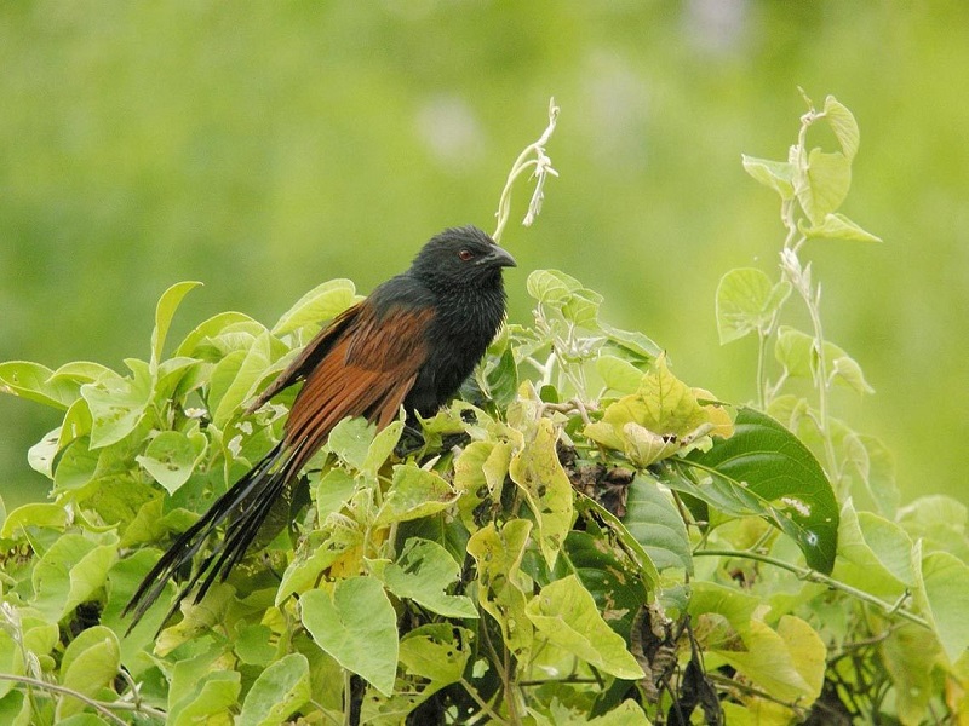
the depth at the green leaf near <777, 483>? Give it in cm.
About 113.0 cm.
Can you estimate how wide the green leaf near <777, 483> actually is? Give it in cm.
Approximately 6.7 cm.
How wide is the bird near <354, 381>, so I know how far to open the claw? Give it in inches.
roughly 3.6 in
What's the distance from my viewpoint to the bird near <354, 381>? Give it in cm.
Roughly 130.4 cm from the viewpoint.
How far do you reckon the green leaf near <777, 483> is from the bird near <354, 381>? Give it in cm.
Best guess: 32.5 cm.
